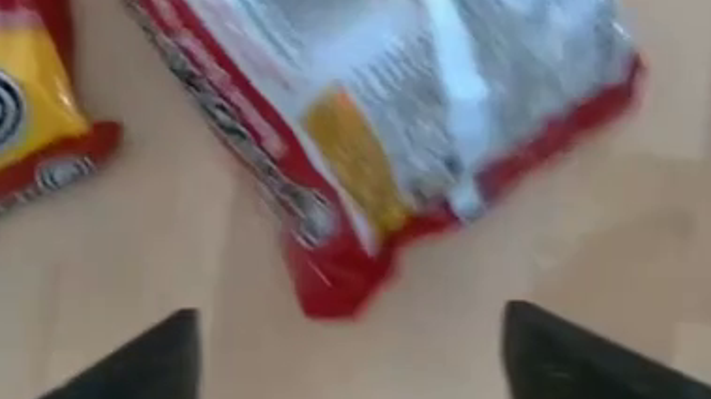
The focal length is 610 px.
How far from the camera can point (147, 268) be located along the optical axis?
16.8 cm

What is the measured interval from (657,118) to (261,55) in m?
0.122

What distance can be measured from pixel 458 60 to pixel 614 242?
0.276 feet

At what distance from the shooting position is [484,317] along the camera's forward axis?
0.588 feet

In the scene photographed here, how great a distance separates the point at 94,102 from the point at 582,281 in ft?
0.493

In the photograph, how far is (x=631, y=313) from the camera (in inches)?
7.27

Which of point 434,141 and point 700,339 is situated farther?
point 700,339

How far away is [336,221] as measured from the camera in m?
0.136

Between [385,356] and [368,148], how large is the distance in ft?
0.230

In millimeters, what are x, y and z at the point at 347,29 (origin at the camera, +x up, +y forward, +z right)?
(37, 134, -2)

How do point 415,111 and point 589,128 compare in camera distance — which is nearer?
point 415,111

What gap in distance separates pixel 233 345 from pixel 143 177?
55 millimetres

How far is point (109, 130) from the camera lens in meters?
0.163

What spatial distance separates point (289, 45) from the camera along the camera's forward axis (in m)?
0.132

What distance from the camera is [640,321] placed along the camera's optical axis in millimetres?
185

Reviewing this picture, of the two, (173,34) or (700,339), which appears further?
(700,339)

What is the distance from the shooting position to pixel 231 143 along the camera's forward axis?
15.3 cm

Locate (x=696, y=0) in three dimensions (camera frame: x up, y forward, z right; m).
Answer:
(0.058, 0.193, 0.099)

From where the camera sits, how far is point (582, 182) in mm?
185

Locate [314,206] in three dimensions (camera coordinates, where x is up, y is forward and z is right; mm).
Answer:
(-2, 137, -10)

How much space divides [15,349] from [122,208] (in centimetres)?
5.1
